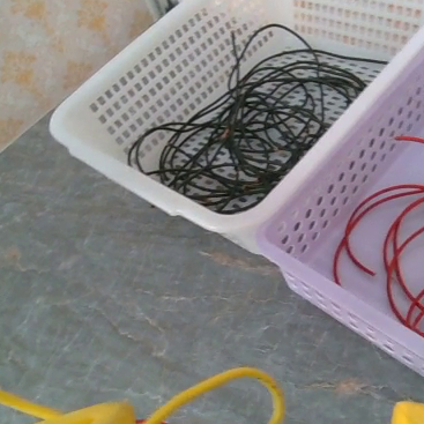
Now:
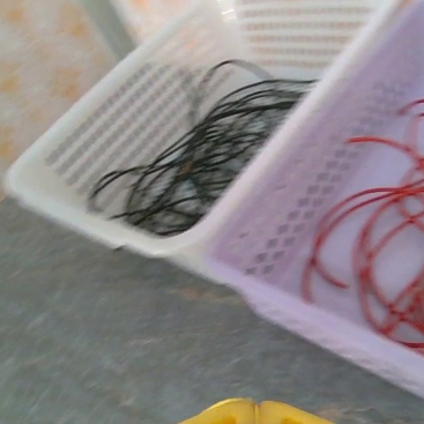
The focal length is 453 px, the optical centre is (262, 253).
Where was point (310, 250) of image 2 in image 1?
[342, 233]
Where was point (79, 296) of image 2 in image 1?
[110, 245]
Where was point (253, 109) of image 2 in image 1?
[293, 80]
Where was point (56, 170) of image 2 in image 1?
[99, 118]
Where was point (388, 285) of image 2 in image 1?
[413, 279]
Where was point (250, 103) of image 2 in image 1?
[290, 73]
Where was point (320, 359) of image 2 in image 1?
[344, 338]
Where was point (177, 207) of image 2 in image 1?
[212, 171]
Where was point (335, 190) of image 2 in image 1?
[372, 179]
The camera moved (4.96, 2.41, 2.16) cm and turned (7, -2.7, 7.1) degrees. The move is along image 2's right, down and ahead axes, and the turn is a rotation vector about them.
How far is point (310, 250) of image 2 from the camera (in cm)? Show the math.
In image 1: (342, 233)
Lens distortion: small
Corrected for the turn = (342, 233) rotated by (-7, 2.7, -7.1) degrees = (365, 277)
Parallax in x = 365 - 310 = 55 px
Pixels from centre = 365 - 262 = 103 px
Depth = (focal length * move right - pixels from centre * move ahead) / parallax = (453 * 4.96 - 103 * 2.16) / 55 = (2246.88 - 222.48) / 55 = 2024.4 / 55 = 36.8 cm
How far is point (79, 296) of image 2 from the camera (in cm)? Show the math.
In image 1: (110, 245)
Lens distortion: small
Corrected for the turn = (110, 245) rotated by (-7, 2.7, -7.1) degrees = (136, 318)
Parallax in x = 136 - 79 = 57 px
Pixels from centre = 136 - 262 = -126 px
Depth = (focal length * move right - pixels from centre * move ahead) / parallax = (453 * 4.96 - (-126) * 2.16) / 57 = (2246.88 - (-272.16)) / 57 = 2519.04 / 57 = 44.2 cm
